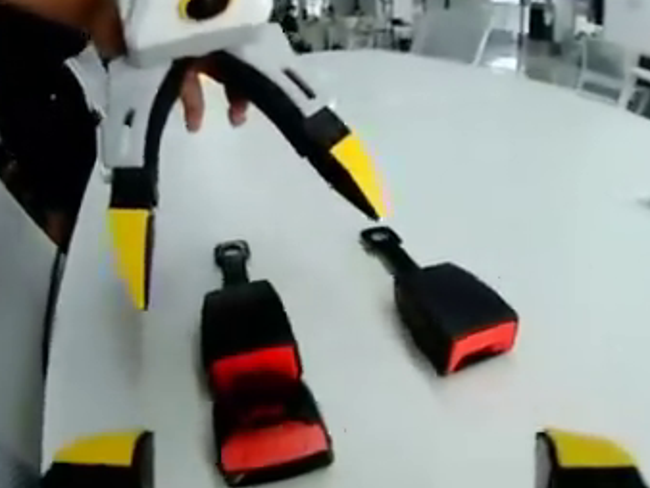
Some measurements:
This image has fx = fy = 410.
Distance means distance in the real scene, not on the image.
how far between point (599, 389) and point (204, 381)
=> Roughly 22.6 cm
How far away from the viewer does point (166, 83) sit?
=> Roughly 19.5 cm
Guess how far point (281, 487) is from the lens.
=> Roughly 15.7 cm
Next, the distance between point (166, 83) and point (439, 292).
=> Roughly 19.1 cm
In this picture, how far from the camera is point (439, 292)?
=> Roughly 22.3 cm
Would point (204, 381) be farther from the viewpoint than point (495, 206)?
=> No
